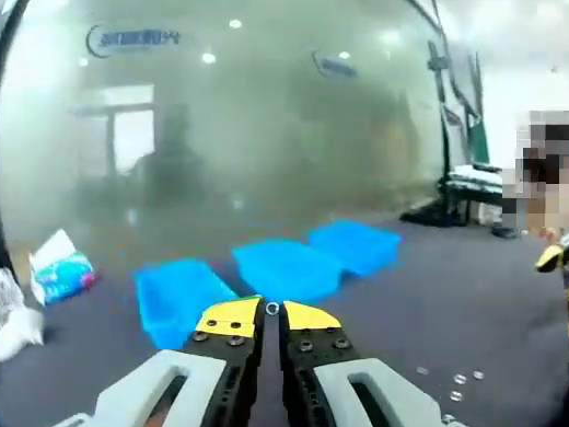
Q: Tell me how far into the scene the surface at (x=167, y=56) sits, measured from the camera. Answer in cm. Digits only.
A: 38.5
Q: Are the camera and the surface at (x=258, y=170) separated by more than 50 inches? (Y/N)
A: N
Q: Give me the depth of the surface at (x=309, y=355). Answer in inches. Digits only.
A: 2.5
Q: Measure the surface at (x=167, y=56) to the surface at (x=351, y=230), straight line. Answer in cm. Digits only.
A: 58.4
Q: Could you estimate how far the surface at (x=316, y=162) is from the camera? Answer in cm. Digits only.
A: 66.7
